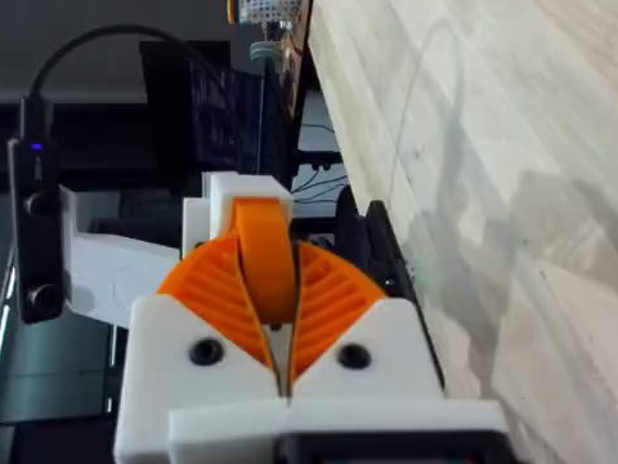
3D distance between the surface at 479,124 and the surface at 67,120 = 3310 mm
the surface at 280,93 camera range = 1060 mm
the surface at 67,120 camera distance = 3048 mm
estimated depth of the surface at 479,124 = 309 mm
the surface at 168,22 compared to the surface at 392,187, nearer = the surface at 392,187
